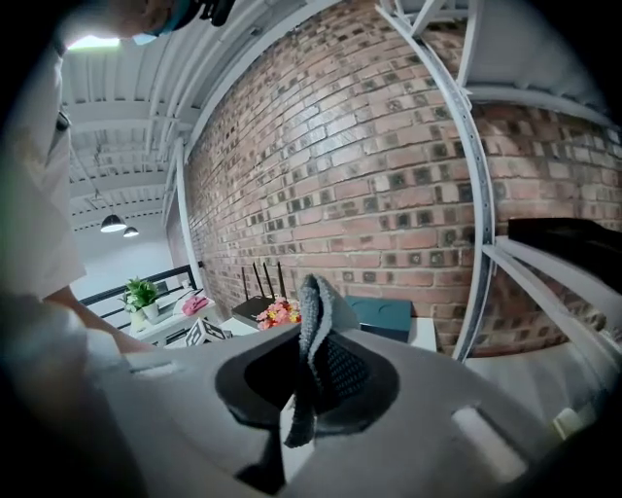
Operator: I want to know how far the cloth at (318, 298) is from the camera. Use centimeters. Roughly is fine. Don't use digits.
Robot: Ten centimetres.
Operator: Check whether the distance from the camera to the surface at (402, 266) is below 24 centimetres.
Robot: No.
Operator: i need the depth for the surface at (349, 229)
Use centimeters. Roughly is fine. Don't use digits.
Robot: Forty-nine centimetres.
